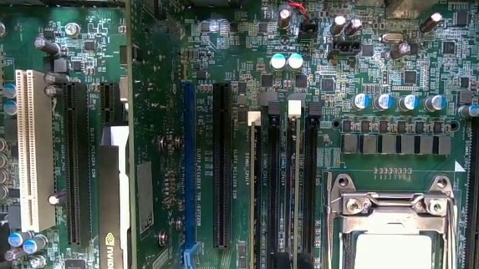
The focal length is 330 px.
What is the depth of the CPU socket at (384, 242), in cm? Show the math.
Real size ≈ 7.3 cm
Opposite edges: (327, 242), (456, 244)
Size in pixels = √((456 − 327)² + (244 − 242)²) = 129 px
Distance from the camera = focal length × real size / size in pixels = 330 × 7.3 / 129 = 18.7 cm
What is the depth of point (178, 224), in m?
0.165
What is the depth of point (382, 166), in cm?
18.5
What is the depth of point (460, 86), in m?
0.182
